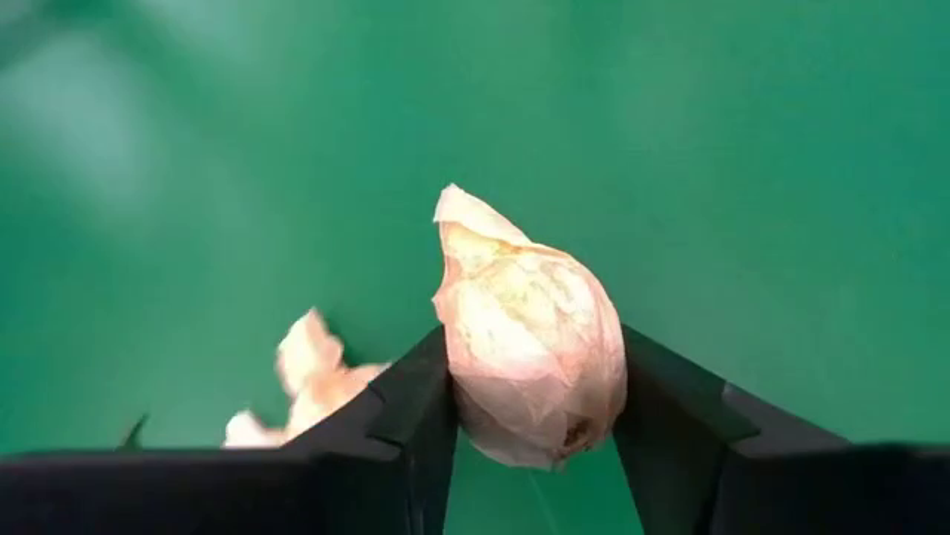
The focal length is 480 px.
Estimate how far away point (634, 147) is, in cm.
16.8
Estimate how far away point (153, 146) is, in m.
0.223
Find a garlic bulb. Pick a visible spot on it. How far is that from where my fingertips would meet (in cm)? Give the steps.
Where the fingertips would meet: at (521, 351), depth ≈ 10.9 cm
Garlic bulb: at (530, 345), depth ≈ 8.6 cm
Forward = object depth − fingertip depth = 8.6 − 10.9 = -2.3 cm
Right of the fingertips ≈ -0.1 cm
Down from the fingertips ≈ -0.5 cm
Straight-line distance = √(forward² + right² + down²) = √((-2.3)² + (-0.1)² + (-0.5)²) = 2.4 cm
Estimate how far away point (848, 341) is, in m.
0.139
